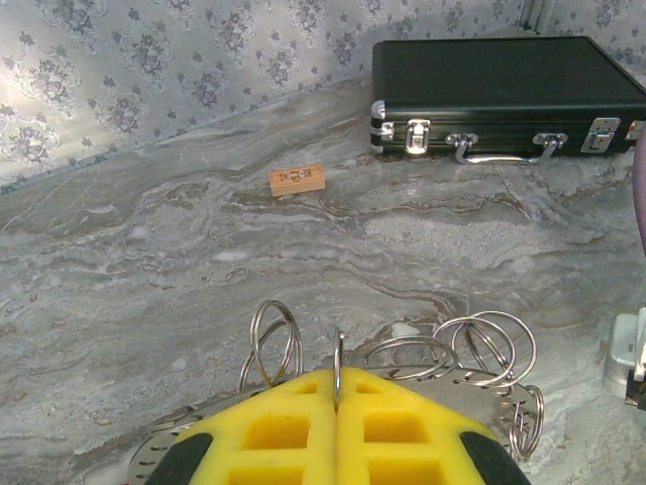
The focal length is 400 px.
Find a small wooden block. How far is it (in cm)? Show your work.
Pixel: (301, 179)
Edge pixels: (271, 184), (323, 175)
Apparent span = √((323 - 271)² + (184 - 175)²) = 53 px
Real span ≈ 5.8 cm
Depth = focal length · real span / apparent span = 400 · 5.8 / 53 = 43.8 cm
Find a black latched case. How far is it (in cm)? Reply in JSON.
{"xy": [523, 100], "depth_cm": 42.3}
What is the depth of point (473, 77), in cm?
46.7
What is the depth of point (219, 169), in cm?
48.5
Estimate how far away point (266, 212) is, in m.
0.425
